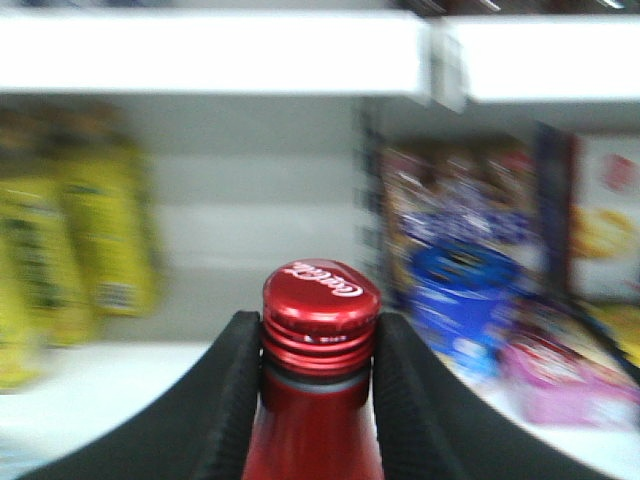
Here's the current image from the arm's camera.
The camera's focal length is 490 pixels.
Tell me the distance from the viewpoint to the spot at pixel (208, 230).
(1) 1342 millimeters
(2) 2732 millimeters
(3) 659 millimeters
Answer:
3
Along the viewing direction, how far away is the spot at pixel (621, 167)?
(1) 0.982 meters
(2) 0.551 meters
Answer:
2
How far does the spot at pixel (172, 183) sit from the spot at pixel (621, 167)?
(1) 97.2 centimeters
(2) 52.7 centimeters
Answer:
2
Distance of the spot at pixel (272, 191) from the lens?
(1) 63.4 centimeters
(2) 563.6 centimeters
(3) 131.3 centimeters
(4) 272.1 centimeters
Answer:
1
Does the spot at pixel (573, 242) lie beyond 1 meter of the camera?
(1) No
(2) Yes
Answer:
1
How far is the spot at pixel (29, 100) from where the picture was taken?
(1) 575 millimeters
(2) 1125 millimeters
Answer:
1
